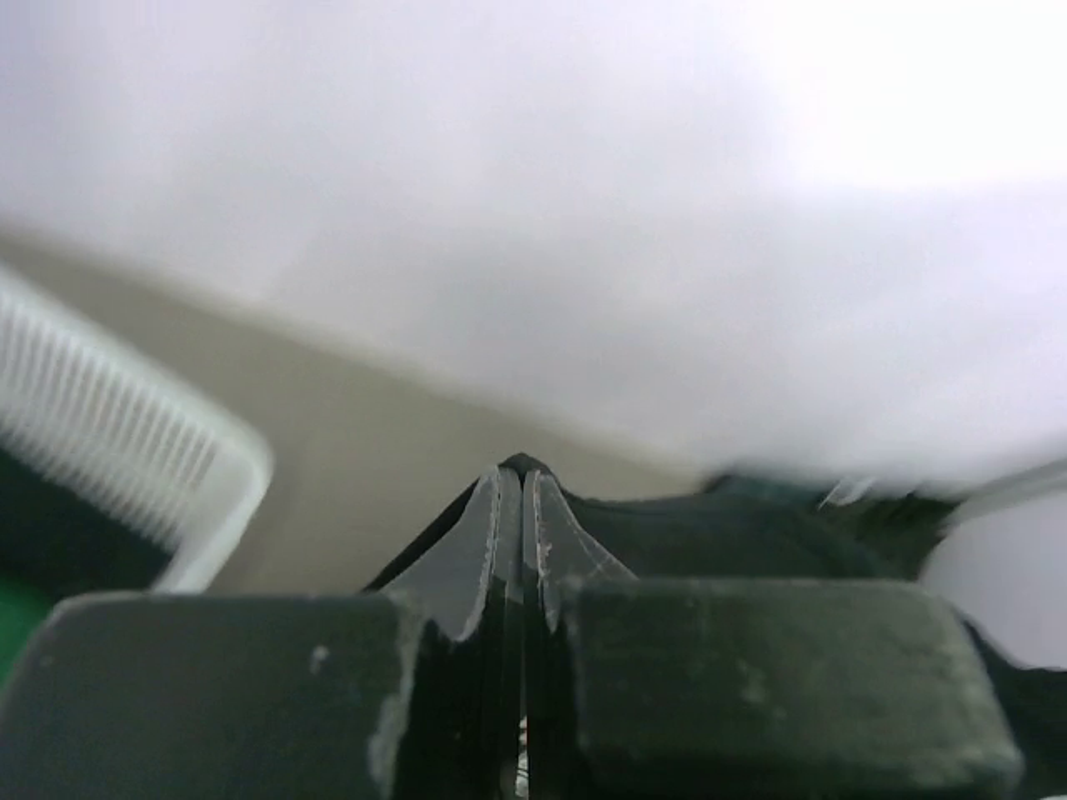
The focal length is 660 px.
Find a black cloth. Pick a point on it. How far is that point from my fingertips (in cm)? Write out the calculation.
Where the fingertips would meet: at (520, 483), depth ~ 14.9 cm
Black cloth: at (64, 549), depth ~ 45.0 cm
Forward = object depth - fingertip depth = 45.0 - 14.9 = 30.1 cm
Right of the fingertips ~ -32.4 cm
Down from the fingertips ~ 8.3 cm
Distance = sqrt(forward**2 + right**2 + down**2) = sqrt(30.1**2 + (-32.4)**2 + 8.3**2) = 45.0 cm
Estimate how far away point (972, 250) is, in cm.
51.7
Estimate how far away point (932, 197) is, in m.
0.480
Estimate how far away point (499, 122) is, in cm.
44.9
